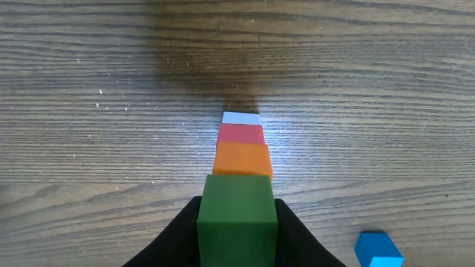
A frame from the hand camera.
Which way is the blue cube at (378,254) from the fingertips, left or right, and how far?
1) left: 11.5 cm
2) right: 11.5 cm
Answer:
2
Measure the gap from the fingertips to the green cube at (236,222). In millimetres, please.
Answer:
17 mm
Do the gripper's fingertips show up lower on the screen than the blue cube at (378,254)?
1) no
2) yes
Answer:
1
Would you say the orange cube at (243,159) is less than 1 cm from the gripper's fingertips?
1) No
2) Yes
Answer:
1
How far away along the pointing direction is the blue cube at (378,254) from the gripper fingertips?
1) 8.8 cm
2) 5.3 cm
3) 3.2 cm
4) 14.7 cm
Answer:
2
